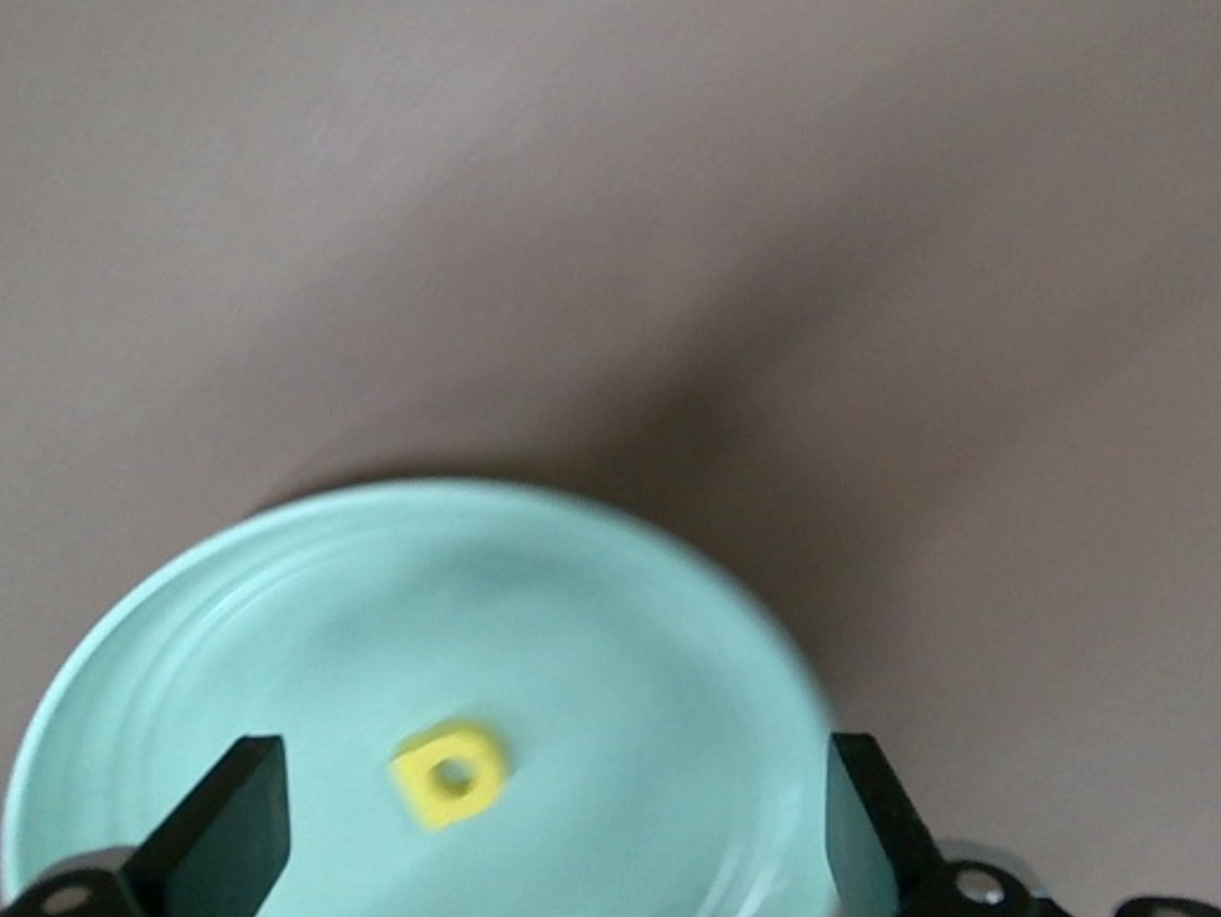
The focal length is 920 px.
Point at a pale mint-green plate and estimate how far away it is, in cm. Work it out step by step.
Location: (352, 621)
Edge pixels: (34, 722), (826, 722)
Size in pixels = 826 - 34 = 792 px
Actual size: about 17.7 cm
Depth = focal length * actual size / size in pixels = 920 * 17.7 / 792 = 20.6 cm
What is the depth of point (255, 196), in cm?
20.1
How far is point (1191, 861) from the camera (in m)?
0.268
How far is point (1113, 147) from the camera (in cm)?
21.9
